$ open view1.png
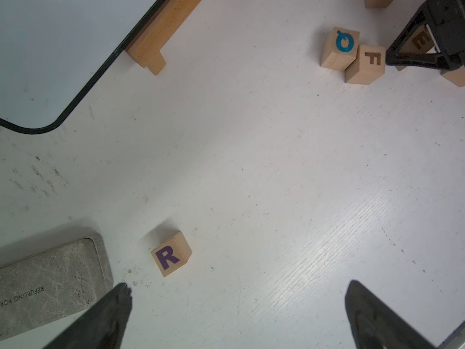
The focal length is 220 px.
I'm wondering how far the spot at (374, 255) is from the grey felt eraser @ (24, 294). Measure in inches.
15 inches
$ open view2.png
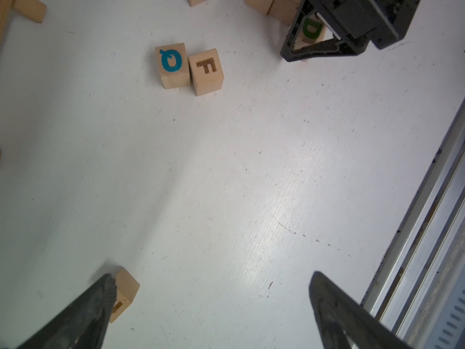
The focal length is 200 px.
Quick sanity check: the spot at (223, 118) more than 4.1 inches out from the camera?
yep
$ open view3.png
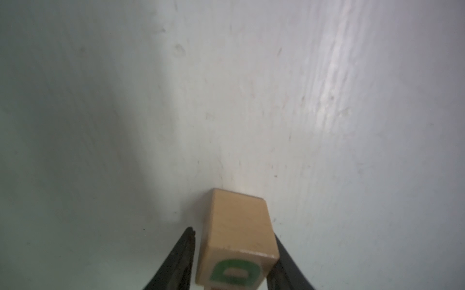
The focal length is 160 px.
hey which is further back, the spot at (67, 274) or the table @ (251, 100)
the spot at (67, 274)
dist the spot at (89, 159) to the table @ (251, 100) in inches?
3 inches
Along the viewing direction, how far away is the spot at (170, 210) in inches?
4 inches
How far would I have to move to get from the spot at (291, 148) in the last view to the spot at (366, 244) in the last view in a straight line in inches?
4 inches
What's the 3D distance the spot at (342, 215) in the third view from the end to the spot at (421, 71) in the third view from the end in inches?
8 inches
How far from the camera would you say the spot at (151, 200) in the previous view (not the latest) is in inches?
9 inches
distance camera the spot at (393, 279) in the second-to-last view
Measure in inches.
11 inches
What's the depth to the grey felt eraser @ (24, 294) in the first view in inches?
9 inches
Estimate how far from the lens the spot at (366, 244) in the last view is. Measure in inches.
4 inches
